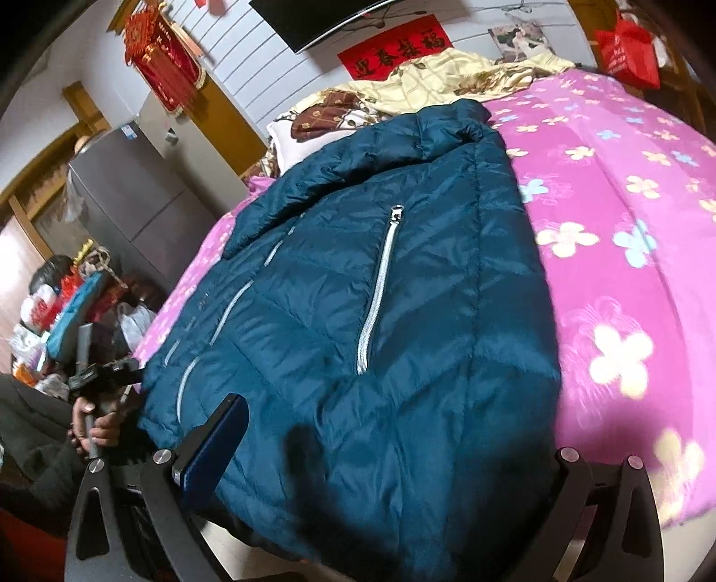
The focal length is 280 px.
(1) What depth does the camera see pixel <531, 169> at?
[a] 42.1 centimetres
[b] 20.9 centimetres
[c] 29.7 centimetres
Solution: [b] 20.9 centimetres
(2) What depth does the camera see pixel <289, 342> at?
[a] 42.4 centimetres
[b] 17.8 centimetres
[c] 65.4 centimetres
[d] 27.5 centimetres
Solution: [b] 17.8 centimetres
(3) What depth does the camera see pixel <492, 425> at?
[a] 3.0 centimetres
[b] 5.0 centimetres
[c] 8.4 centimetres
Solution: [c] 8.4 centimetres
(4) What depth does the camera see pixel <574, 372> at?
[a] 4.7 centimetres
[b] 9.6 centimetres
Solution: [b] 9.6 centimetres
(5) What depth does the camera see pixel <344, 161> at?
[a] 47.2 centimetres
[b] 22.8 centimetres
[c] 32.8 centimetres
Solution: [c] 32.8 centimetres
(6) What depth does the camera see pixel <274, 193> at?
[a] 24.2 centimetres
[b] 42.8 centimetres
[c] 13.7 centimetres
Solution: [b] 42.8 centimetres
